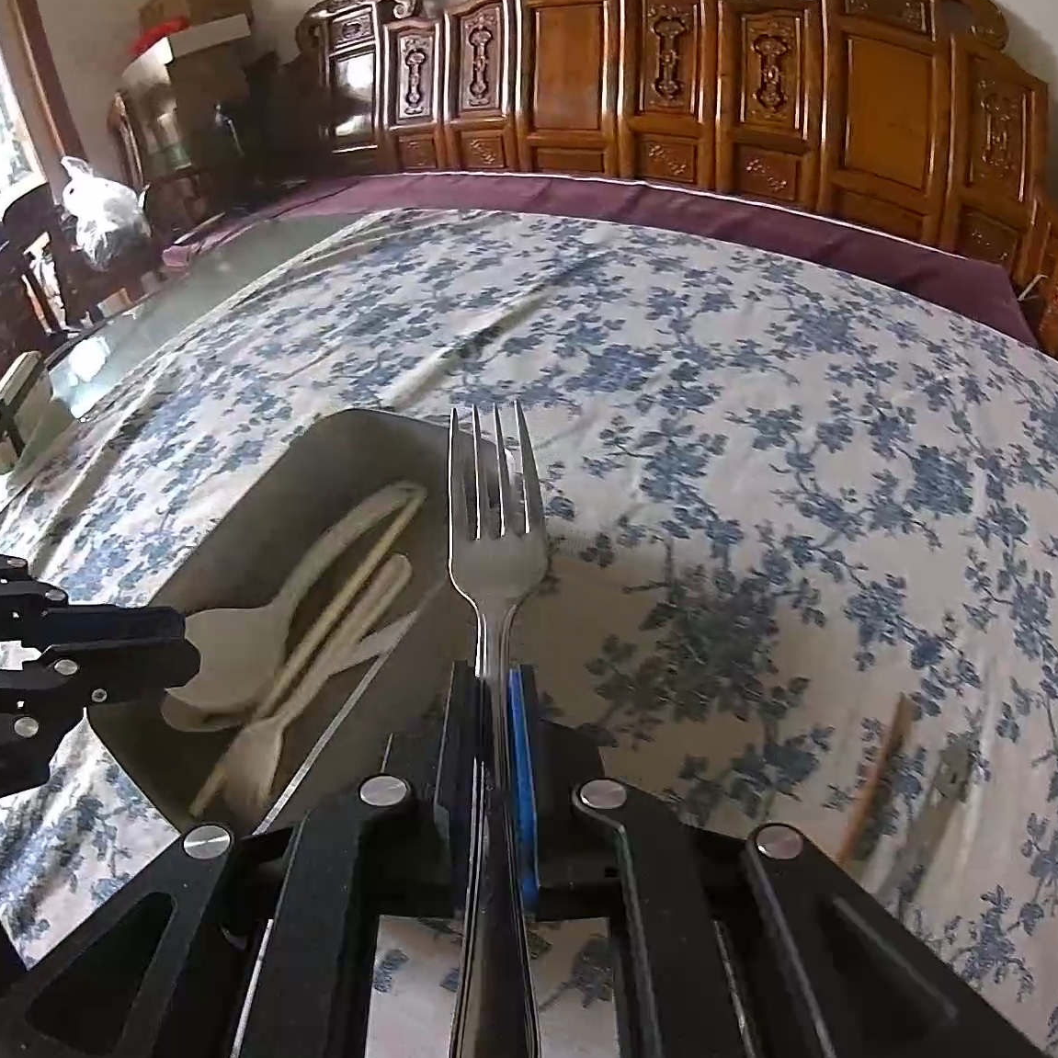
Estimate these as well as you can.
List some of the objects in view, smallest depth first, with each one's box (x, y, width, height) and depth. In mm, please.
1. silver table knife: [875, 742, 98, 159], 164 mm
2. wooden chopstick: [834, 694, 87, 174], 191 mm
3. white plastic spoon: [189, 554, 223, 262], 211 mm
4. wooden chopstick: [254, 490, 173, 230], 248 mm
5. gray rectangular tray: [89, 409, 384, 421], 300 mm
6. white plastic bag: [62, 156, 89, 114], 1299 mm

